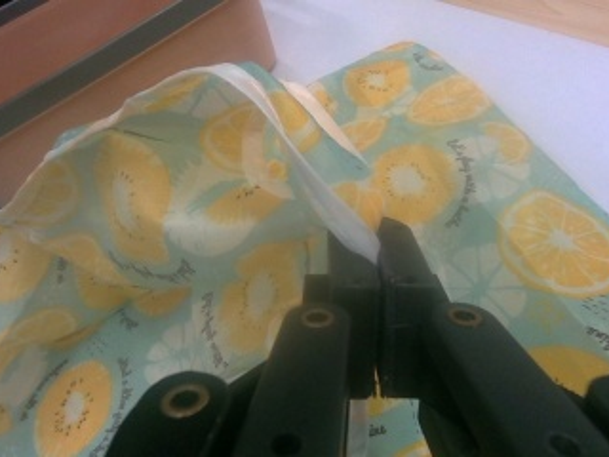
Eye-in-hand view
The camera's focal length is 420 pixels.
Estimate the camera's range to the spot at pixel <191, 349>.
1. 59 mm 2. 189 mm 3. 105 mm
2
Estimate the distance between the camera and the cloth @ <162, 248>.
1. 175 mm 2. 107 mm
1
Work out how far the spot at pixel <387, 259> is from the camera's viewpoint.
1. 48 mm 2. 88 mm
2
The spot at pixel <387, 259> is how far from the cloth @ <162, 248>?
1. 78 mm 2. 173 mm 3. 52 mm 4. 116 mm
4
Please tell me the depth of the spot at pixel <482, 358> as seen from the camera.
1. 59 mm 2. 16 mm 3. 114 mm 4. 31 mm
1
